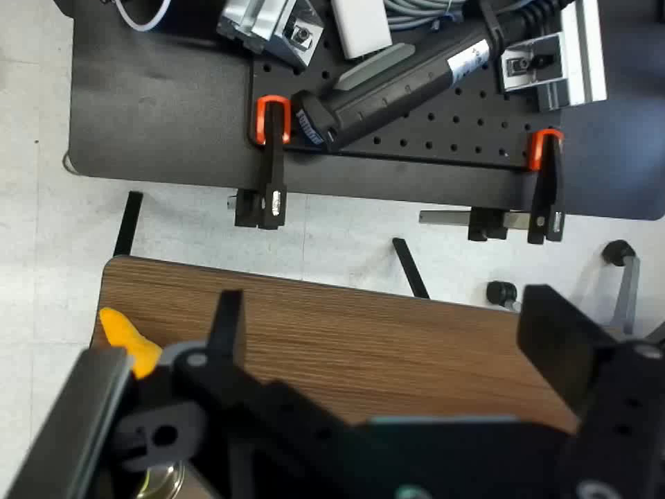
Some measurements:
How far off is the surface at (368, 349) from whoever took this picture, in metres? 0.571 m
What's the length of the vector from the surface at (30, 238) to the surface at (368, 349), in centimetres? 85.6 cm
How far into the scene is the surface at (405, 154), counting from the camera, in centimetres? 46.5 cm
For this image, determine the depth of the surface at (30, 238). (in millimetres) 1059 mm
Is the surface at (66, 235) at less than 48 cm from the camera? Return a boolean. False
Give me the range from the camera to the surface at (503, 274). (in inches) 55.6 in
